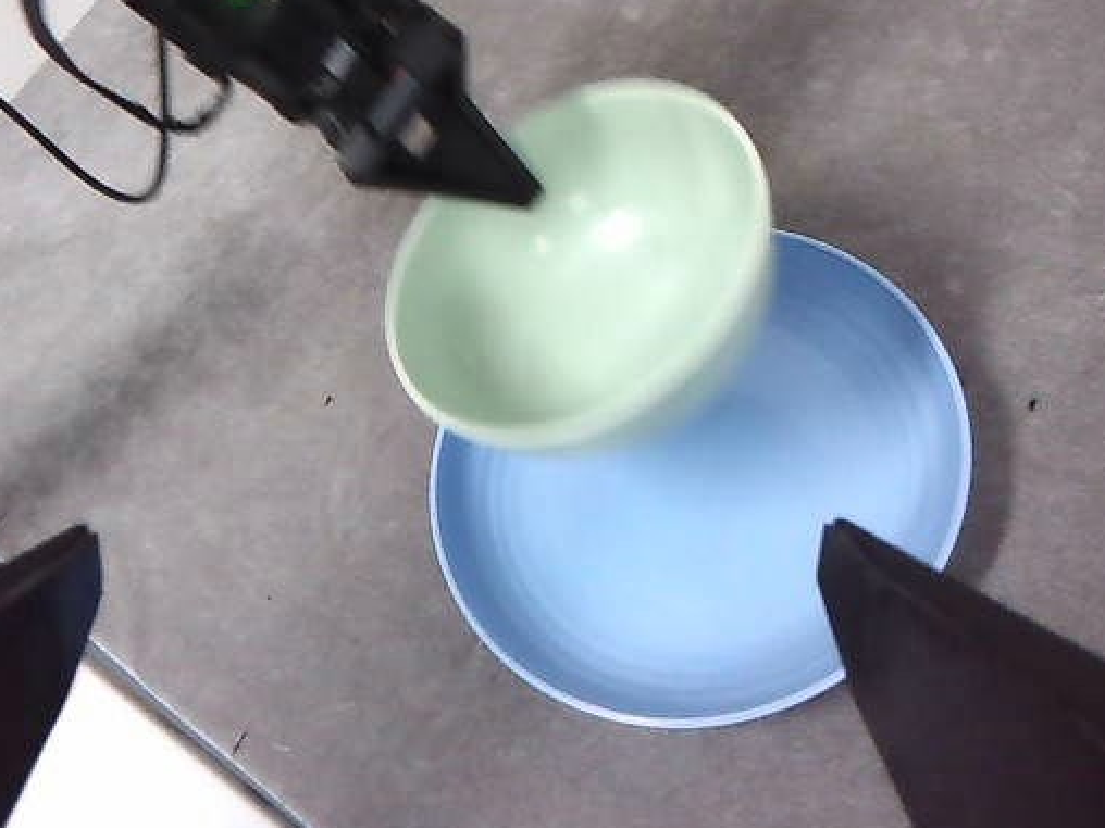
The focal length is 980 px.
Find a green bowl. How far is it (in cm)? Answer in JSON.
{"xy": [575, 320], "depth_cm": 37.6}
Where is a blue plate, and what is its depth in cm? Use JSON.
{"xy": [638, 576], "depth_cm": 36.2}
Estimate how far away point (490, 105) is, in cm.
54.2
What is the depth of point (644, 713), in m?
0.318
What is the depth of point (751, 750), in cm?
32.1
